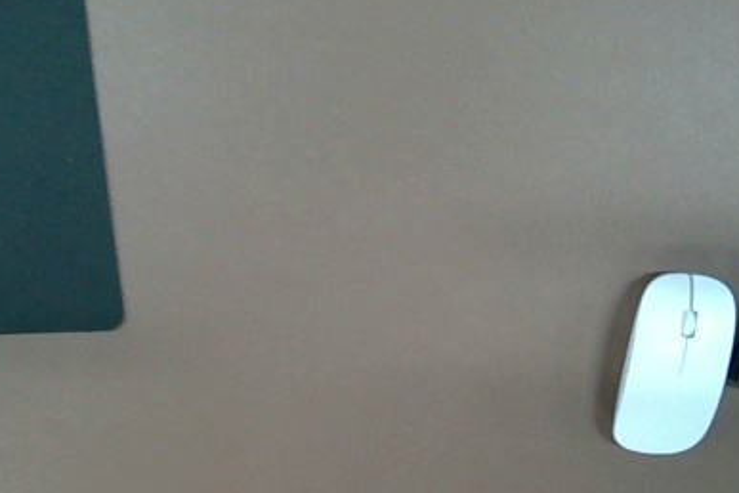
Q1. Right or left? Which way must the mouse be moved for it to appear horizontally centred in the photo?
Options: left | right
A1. left

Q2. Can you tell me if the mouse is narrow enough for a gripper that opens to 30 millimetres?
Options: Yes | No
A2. No

